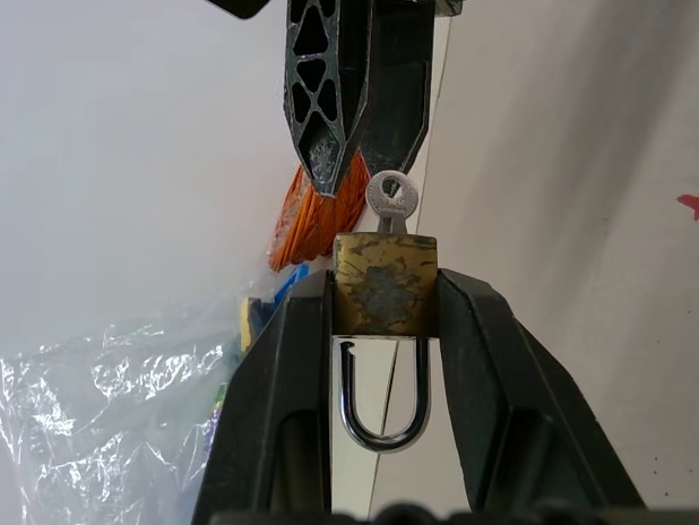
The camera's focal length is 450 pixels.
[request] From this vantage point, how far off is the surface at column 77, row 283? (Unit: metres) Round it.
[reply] 0.59
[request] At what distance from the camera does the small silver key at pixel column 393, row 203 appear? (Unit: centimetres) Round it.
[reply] 11
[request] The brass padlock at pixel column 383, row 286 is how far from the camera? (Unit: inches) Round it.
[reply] 4
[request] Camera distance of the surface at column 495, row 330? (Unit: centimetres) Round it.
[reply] 7
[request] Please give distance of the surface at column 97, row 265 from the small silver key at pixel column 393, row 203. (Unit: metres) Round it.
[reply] 0.62
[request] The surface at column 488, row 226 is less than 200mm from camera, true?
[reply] no
